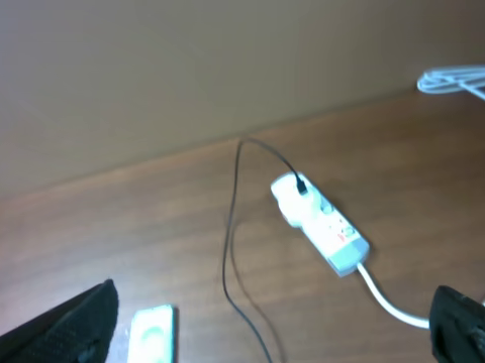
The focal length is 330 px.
gripper lateral delta to the white plug block at (311,215) - 60 millimeters to the right
the white plug block at (311,215) camera distance - 539 millimeters
